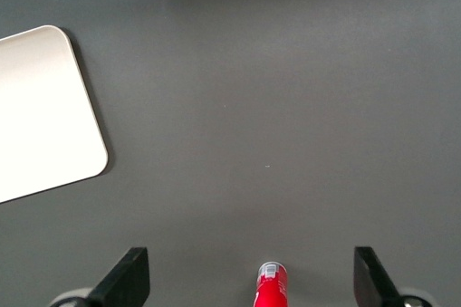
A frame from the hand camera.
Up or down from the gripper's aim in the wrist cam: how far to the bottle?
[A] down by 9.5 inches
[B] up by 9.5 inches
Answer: A
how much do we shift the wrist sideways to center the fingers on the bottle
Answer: Right by 0.4 inches.
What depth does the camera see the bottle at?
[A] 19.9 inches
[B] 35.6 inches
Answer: A
